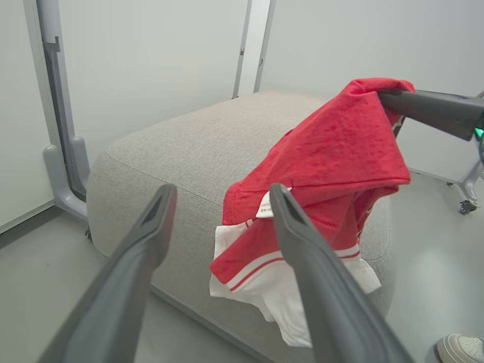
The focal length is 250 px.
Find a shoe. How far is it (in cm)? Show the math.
Location: (460, 348)
Edge pixels: (436, 348), (483, 348)
Size in the image = 483 - 436 = 47 px
Physical size ≈ 9.3 cm
Distance = focal length × physical size / size in the image = 250 × 9.3 / 47 = 49.5 cm
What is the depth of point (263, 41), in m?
1.307
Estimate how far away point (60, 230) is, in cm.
69.8
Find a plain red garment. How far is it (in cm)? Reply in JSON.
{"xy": [335, 159], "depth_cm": 17.3}
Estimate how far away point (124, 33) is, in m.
0.715
